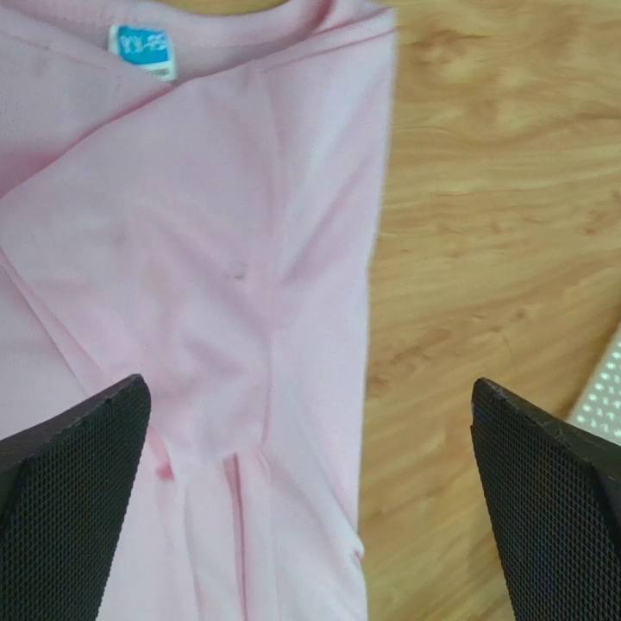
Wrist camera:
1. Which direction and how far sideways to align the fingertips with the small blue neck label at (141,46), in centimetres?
6.6 cm to the left
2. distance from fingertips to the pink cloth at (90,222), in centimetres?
around 12.4 cm
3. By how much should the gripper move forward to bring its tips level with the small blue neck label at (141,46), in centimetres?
around 13.4 cm
